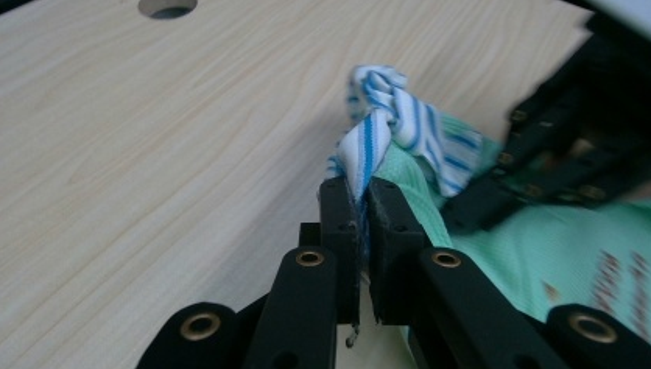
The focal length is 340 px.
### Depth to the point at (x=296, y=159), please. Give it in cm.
21.3 centimetres

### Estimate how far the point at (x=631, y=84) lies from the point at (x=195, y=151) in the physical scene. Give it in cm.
21.7 centimetres

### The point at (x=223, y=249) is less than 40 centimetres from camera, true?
yes

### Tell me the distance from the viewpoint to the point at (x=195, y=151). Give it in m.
0.211 metres

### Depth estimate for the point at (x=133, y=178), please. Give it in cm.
19.9 centimetres

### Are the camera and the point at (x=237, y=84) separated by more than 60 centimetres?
no

